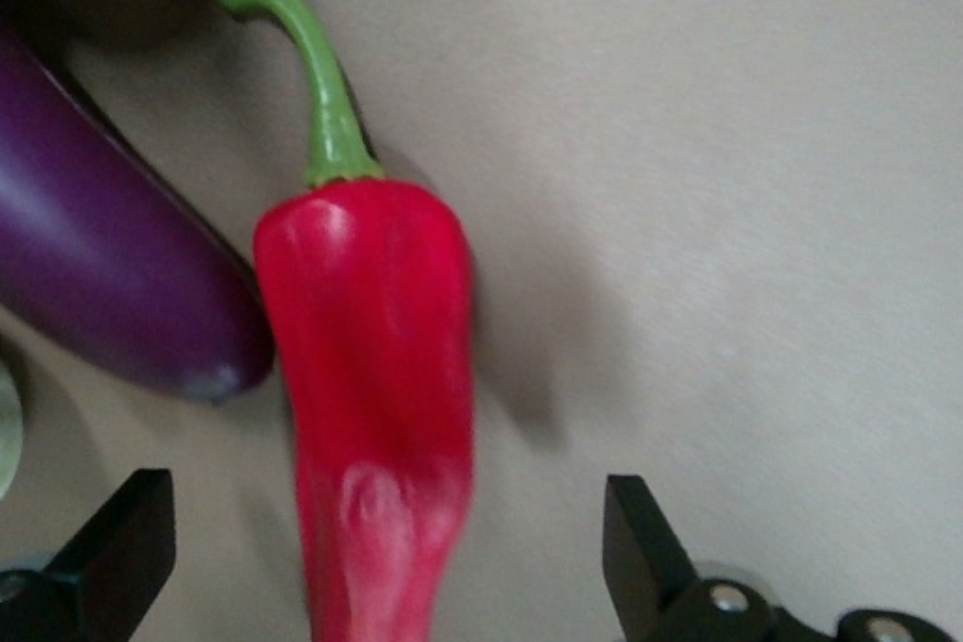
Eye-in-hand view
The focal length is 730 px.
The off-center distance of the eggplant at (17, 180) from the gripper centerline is 7 cm left.
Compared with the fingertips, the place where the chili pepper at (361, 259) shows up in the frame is higher.
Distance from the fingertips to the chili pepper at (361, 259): 7 cm.
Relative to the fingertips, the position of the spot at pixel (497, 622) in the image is lower.
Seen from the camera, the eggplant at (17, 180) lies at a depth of 13 cm.
